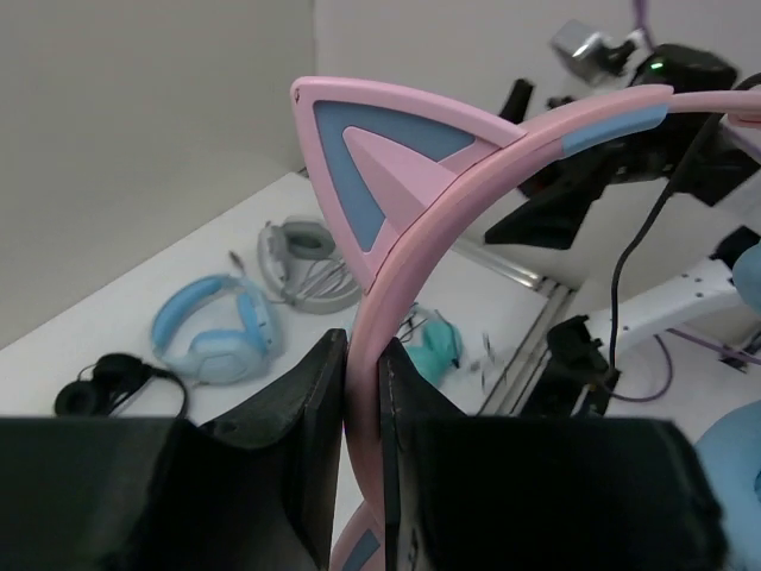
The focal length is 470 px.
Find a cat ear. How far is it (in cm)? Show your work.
Location: (384, 148)
Opposite edges: (312, 77), (434, 200)
Apparent span = sqrt((434 - 312)**2 + (200 - 77)**2) = 173 px
Real span ~ 4.0 cm
Depth = focal length * real span / apparent span = 470 * 4.0 / 173 = 10.9 cm
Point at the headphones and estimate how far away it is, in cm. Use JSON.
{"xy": [222, 356], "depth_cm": 69.2}
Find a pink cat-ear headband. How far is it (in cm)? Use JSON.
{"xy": [408, 163], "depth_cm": 10.9}
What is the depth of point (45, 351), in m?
0.770
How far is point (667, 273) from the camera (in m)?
0.851
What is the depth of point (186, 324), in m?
0.826
